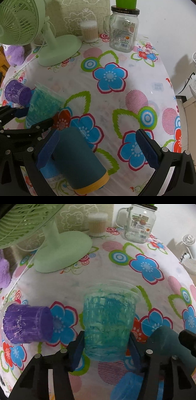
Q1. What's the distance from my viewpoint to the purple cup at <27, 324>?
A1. 3.7in

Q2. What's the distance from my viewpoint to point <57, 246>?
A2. 7.3in

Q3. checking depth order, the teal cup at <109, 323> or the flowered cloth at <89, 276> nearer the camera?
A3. the teal cup

